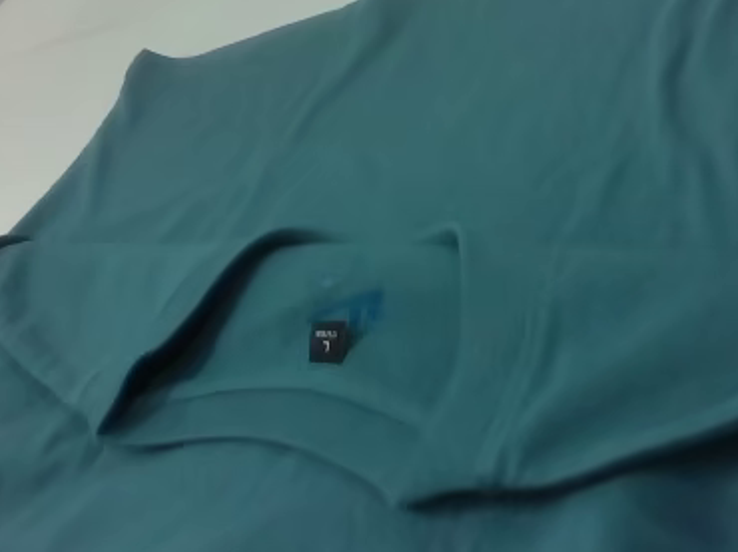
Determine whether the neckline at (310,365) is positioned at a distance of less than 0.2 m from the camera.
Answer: No
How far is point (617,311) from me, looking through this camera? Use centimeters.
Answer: About 34.7 cm
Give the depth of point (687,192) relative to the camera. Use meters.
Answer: About 0.368 m
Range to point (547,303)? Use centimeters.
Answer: About 36.7 cm
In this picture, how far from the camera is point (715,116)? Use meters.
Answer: About 0.386 m
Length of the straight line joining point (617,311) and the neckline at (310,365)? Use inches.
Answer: About 4.6 in
